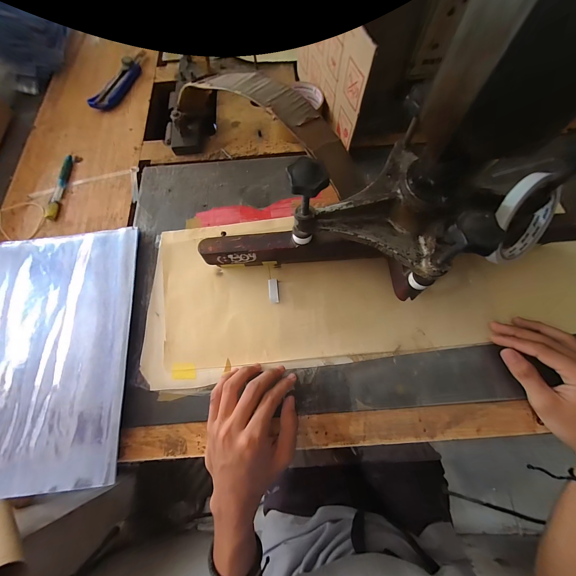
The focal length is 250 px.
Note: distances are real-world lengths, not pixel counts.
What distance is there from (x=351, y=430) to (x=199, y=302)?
0.247m

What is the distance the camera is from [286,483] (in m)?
0.474

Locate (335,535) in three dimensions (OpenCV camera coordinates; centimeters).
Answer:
(7.8, 40.6, 41.4)

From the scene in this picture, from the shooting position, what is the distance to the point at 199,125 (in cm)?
44.1

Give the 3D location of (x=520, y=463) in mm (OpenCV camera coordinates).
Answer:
(896, 674, 972)

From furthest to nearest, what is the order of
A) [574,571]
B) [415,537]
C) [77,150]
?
[77,150] → [415,537] → [574,571]

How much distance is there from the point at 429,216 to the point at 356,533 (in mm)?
477

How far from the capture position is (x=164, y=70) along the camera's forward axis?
54.5 centimetres

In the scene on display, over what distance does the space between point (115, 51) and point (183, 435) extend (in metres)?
0.806

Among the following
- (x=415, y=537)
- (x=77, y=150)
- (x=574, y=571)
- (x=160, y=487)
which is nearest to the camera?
(x=574, y=571)

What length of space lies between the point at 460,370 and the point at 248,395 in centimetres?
25.6

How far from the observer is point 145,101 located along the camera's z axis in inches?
20.06

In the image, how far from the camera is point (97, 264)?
0.351 meters

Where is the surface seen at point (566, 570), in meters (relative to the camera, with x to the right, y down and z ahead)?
(0.293, 0.299, 0.267)

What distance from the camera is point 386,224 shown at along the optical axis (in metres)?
0.261

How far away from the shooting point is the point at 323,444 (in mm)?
285

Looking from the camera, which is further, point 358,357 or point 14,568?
point 14,568

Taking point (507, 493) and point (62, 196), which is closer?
point (62, 196)

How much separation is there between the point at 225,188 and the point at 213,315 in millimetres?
215

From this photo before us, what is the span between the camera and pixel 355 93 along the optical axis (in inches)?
12.92

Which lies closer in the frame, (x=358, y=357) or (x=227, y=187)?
(x=358, y=357)

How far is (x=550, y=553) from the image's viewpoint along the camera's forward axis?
0.918 feet

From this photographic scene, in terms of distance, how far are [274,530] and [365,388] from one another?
35.4cm
